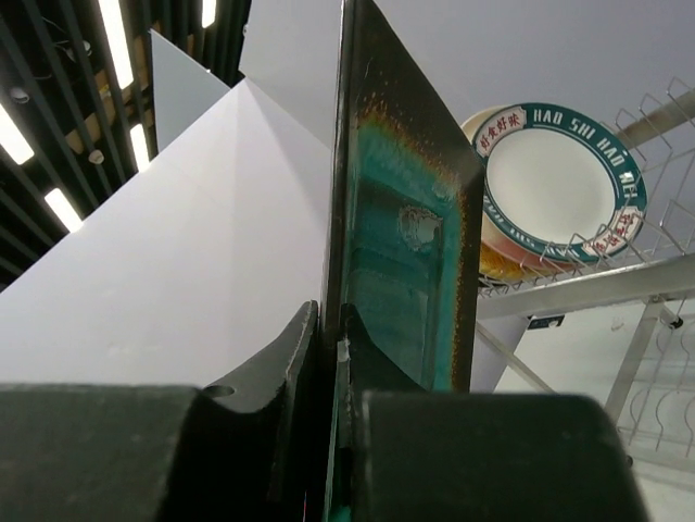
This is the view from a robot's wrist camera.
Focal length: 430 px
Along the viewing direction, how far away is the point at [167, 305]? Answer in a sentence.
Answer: From the lens, the point at [167, 305] is about 892 millimeters away.
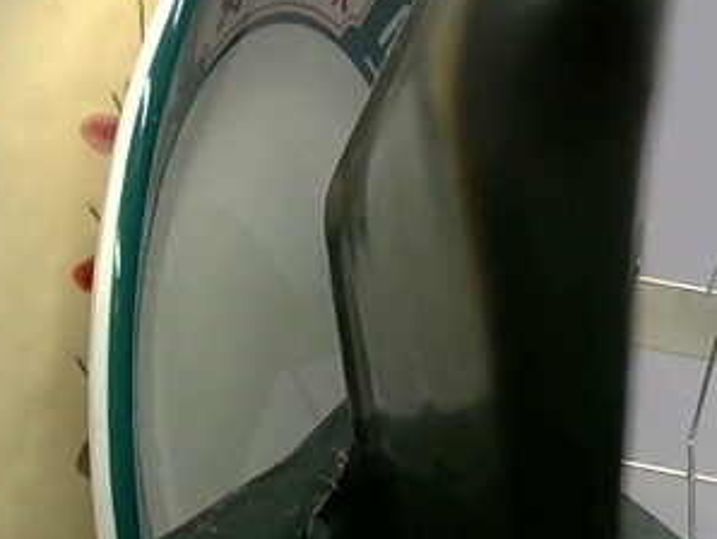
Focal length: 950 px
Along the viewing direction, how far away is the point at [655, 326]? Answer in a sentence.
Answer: From the lens, the point at [655, 326] is about 312 millimeters away.
